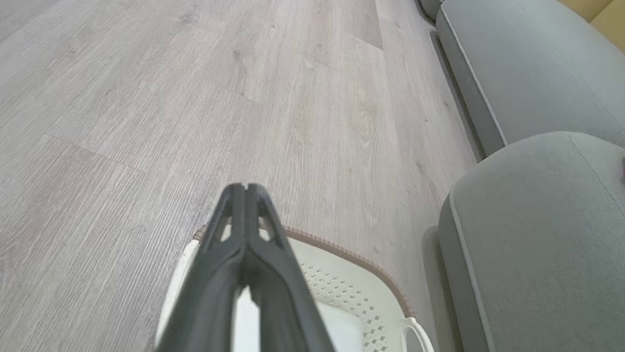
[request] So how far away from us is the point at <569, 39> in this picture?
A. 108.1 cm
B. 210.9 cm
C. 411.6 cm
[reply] A. 108.1 cm
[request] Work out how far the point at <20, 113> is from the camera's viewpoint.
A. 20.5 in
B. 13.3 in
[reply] A. 20.5 in
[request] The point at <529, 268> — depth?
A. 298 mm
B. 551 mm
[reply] B. 551 mm
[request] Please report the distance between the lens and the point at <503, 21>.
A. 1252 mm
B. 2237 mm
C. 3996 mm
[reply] A. 1252 mm
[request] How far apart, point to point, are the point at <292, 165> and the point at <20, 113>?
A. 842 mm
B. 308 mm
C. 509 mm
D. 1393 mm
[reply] C. 509 mm
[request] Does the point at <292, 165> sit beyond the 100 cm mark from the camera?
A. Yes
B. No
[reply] B. No
